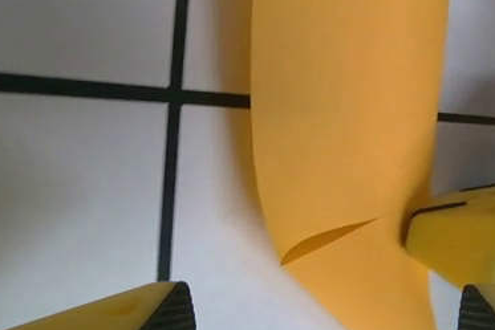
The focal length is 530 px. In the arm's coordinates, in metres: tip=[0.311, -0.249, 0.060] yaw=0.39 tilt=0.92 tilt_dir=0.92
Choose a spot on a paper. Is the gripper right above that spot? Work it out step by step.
Paper: pixel (349, 20)
Spot straight below the gripper: (166, 248)
Offset right in the picture ≈ 0.059 m
Offset up in the picture ≈ 0.060 m
Picture right, in the arm's axes = (cos(yaw), sin(yaw)) = (cos(0.39), sin(0.39)) = (0.925, 0.380)
Picture up, in the arm's axes = (-sin(yaw), cos(yaw)) = (-0.380, 0.925)
Move = offset right × picture right + offset up × picture up = 0.059 × (0.925, 0.380) + 0.060 × (-0.380, 0.925) = (0.032, 0.078) m
Target = tip + move = (0.311, -0.249) + (0.032, 0.078) = (0.343, -0.171) m
Length of the move = √(0.032² + 0.078²) = 0.084 m
Lined up (within 0.02 m)? 0.084 ≥ 0.02, so no
